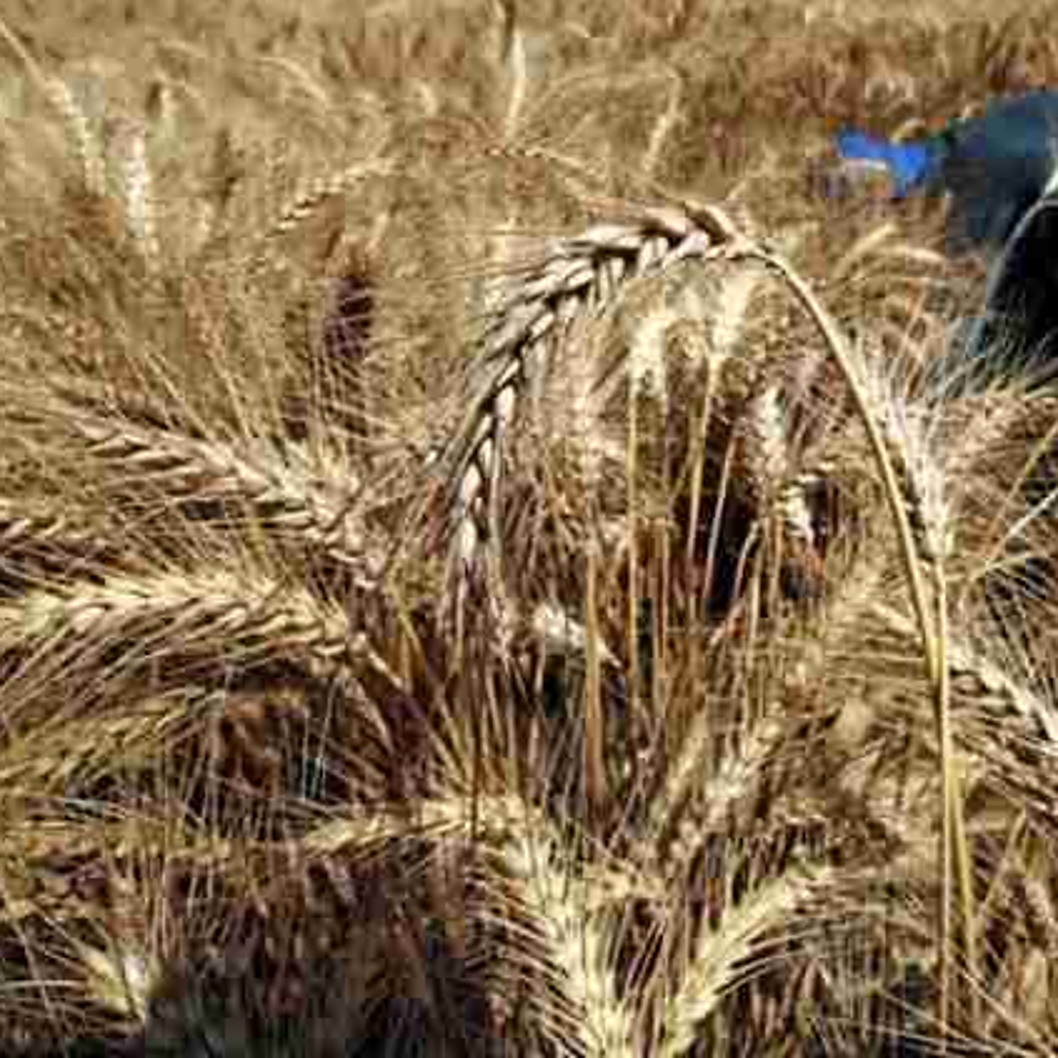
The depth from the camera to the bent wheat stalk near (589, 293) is 26.6 centimeters.
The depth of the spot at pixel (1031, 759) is 35.7 centimeters.
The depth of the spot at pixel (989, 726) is 36.4 centimeters.
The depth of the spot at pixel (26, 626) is 38.2 centimeters.
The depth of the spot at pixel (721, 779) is 39.8 centimeters.
